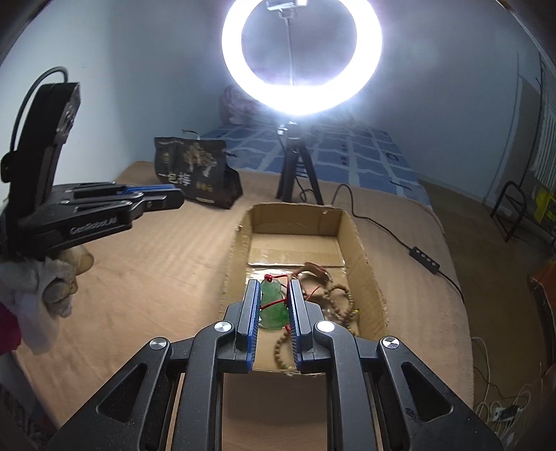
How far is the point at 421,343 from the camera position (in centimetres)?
21.9

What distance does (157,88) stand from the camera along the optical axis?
61.0cm

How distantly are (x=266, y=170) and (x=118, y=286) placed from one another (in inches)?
19.85

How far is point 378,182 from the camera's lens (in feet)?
1.96

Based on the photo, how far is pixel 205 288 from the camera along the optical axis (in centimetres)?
30.0

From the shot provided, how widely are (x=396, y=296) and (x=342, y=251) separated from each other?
4.76 inches

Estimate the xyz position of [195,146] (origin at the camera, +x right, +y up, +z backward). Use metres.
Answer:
(-0.165, 0.177, -0.402)

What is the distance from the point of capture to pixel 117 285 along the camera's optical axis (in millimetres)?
288

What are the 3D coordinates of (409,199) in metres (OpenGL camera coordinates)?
(0.384, 0.089, -0.514)

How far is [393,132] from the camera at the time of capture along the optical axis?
126.9 cm

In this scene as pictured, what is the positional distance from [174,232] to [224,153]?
184 mm

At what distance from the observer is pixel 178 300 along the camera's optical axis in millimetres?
281

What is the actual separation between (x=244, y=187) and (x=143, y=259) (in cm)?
29.6

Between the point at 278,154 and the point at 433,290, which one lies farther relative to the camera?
the point at 278,154

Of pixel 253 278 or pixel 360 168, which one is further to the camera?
pixel 360 168

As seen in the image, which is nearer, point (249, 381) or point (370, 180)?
point (249, 381)

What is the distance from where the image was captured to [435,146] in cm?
120.0
